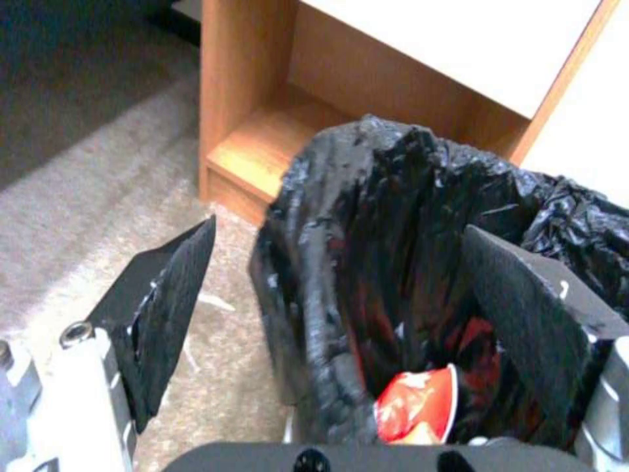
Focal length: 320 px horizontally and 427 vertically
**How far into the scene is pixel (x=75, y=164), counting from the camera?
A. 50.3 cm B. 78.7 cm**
A

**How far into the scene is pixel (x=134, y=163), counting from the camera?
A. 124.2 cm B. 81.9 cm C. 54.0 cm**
C

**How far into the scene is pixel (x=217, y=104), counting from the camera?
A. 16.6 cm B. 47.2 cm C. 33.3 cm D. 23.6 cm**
B

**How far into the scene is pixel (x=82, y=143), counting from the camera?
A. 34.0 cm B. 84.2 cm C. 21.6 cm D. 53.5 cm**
D

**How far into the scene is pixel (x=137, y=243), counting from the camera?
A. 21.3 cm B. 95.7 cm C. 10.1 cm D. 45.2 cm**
D

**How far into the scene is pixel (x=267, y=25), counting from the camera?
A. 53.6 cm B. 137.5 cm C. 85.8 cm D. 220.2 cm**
A

